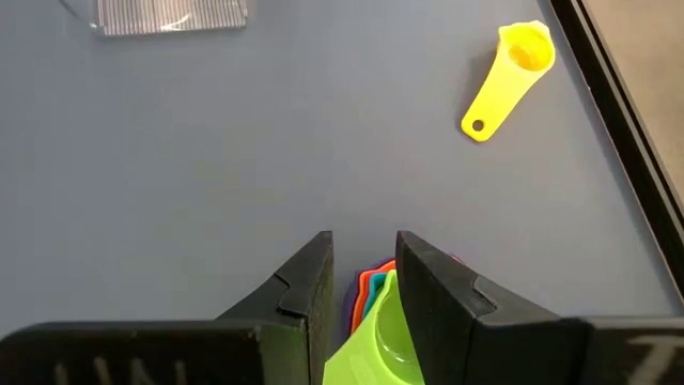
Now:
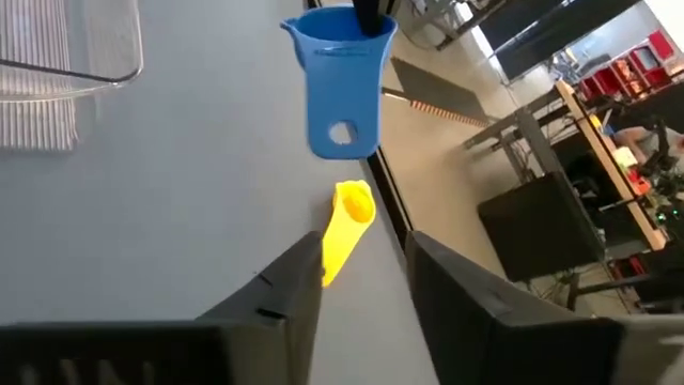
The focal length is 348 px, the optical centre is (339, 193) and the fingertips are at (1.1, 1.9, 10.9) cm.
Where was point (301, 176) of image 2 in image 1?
[462, 21]
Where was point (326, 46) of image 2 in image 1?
out of view
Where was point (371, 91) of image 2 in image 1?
out of view
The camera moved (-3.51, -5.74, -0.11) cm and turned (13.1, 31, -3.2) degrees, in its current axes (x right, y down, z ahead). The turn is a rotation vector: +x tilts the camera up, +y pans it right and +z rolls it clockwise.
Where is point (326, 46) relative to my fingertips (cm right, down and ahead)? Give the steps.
Match in image 1: out of view, so can't triangulate
Estimated depth ≈ 16.2 cm
Right of the camera = (x - centre x) × depth / focal length = (326 - 339) × 16.2 / 348 = -0.6 cm
Down from the camera = (y - centre y) × depth / focal length = (46 - 193) × 16.2 / 348 = -6.8 cm
Offset = (right, down, depth) - fingertips = (-0.6, -6.8, 16.2) - (1.1, 1.9, 10.9) = (-1.7, -8.7, 5.3) cm
Between the fingers? no
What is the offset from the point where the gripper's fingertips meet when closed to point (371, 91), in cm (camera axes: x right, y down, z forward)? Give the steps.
Match in image 1: out of view, so can't triangulate
Estimated depth ≈ 14.6 cm
Right of the camera = (x - centre x) × depth / focal length = (371 - 339) × 14.6 / 348 = 1.3 cm
Down from the camera = (y - centre y) × depth / focal length = (91 - 193) × 14.6 / 348 = -4.3 cm
Offset = (right, down, depth) - fingertips = (1.3, -4.3, 14.6) - (1.1, 1.9, 10.9) = (0.2, -6.2, 3.7) cm
Between the fingers? no
